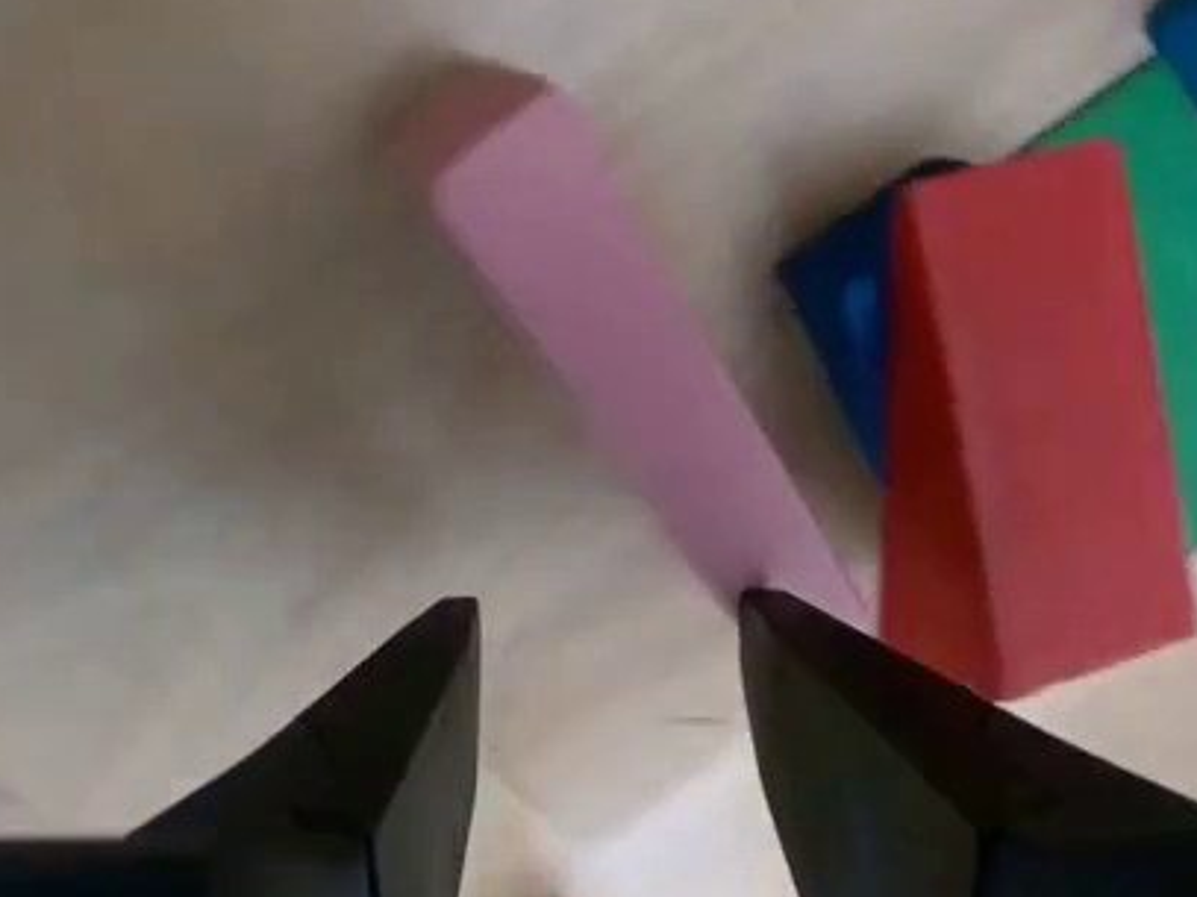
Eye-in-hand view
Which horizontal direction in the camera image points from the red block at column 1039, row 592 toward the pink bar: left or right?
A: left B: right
A
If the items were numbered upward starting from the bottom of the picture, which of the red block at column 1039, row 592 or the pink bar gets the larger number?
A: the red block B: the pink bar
B
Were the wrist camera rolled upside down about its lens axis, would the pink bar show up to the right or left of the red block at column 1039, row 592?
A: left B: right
B
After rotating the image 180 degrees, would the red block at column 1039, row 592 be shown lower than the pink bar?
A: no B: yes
A
